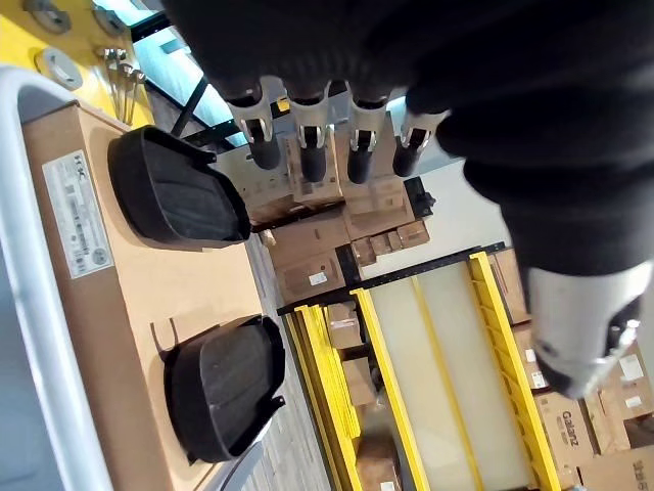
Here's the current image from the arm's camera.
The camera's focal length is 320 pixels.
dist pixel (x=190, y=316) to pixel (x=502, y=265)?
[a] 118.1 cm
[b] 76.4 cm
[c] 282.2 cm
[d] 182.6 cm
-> d
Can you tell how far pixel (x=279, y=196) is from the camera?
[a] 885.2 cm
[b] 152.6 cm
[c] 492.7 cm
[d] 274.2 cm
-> b
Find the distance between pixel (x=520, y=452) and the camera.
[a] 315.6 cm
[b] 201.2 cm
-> b
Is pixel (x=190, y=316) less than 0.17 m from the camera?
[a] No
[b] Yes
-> a
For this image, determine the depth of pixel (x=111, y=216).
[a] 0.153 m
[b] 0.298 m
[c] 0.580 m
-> b
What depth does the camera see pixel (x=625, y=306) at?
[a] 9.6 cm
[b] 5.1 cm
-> a
